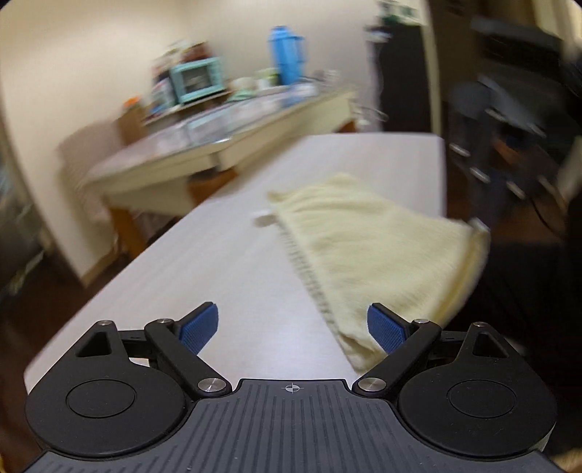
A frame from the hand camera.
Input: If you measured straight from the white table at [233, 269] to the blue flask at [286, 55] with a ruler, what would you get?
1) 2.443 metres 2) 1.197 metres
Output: 2
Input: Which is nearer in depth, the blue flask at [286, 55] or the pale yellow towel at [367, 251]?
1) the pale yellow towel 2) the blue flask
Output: 1
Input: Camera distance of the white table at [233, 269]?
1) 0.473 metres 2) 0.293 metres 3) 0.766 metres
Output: 2
